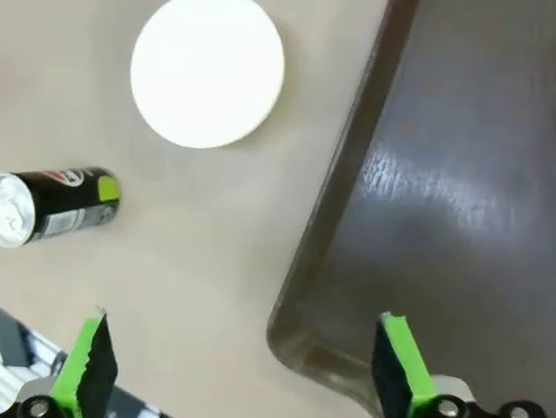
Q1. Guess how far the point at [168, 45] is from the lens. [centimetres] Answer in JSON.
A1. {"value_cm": 32.0}

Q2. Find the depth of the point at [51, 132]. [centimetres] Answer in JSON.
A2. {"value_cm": 40.8}

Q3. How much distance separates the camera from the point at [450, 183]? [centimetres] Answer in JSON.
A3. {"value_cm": 32.9}

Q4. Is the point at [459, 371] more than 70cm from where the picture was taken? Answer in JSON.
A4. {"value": false}

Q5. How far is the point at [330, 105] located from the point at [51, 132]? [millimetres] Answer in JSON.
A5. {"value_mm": 258}

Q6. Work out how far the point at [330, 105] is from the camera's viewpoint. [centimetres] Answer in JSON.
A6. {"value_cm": 34.7}

